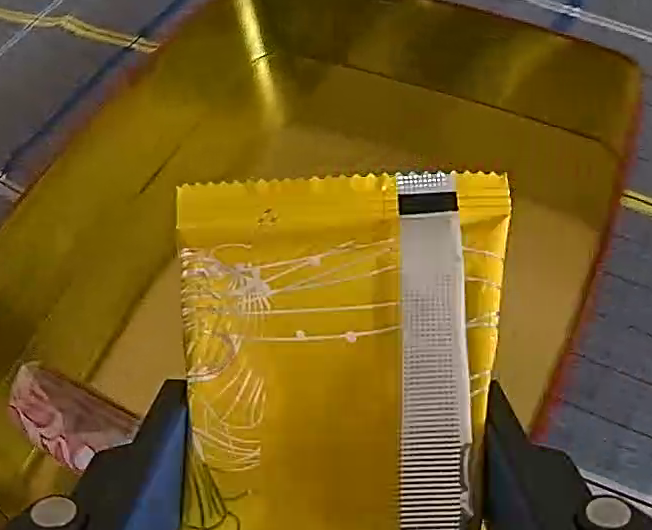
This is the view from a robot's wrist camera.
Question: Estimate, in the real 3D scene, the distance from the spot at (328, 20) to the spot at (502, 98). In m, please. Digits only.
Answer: 0.081

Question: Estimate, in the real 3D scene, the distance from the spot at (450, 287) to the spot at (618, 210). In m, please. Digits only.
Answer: 0.132

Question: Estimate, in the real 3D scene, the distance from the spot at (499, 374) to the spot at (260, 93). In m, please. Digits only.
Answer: 0.163

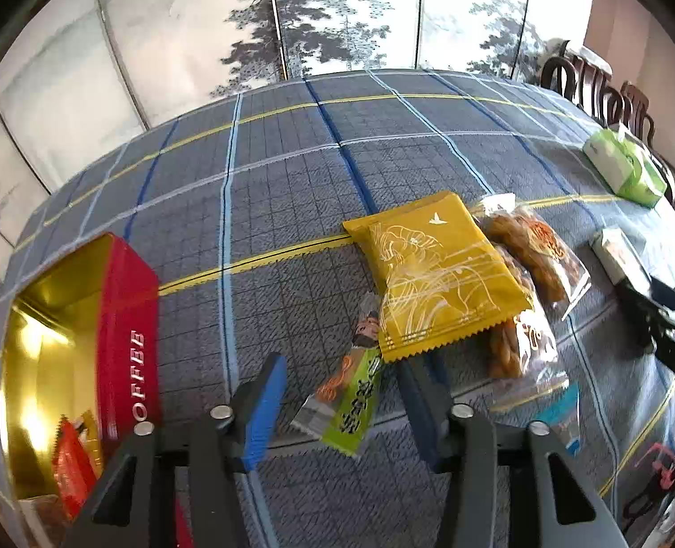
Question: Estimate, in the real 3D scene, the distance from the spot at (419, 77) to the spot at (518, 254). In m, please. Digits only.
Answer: 0.364

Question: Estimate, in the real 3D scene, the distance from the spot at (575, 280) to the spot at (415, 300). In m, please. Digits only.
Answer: 0.117

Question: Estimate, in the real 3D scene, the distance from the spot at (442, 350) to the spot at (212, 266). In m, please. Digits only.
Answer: 0.147

